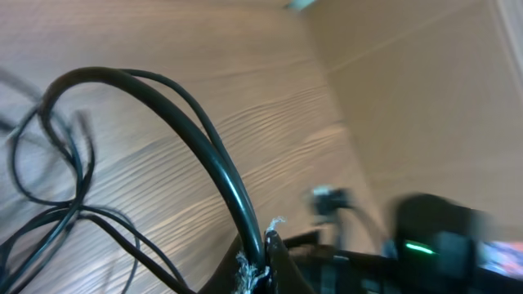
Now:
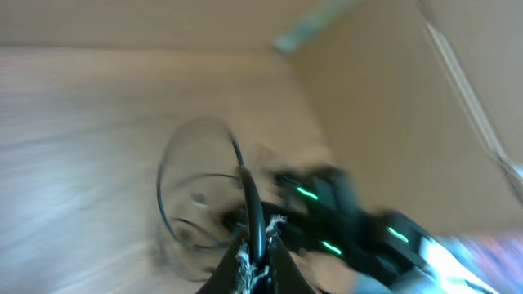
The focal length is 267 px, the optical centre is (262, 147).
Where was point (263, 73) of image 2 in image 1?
[273, 33]
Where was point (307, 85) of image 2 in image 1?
[323, 49]
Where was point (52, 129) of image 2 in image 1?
out of view
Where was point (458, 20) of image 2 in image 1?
out of view
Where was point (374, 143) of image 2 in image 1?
[398, 122]
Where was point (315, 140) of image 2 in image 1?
[328, 116]
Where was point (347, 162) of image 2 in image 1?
[363, 142]
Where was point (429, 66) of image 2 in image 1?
[482, 31]
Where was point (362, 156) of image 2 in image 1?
[381, 136]
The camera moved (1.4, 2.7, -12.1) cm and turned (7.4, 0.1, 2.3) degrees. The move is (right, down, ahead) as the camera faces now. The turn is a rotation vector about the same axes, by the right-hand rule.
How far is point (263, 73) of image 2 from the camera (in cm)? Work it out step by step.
In image 1: (273, 33)
Lens distortion: small
Corrected for the turn = (273, 33) rotated by (-7.4, -0.1, -2.3) degrees = (268, 72)
Shift in x = 268 − 263 = 5 px, too small to triangulate
Depth by eye ≈ 86.8 cm
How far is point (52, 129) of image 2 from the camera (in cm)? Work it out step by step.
In image 1: out of view, so can't triangulate
Depth by eye ≈ 41.9 cm
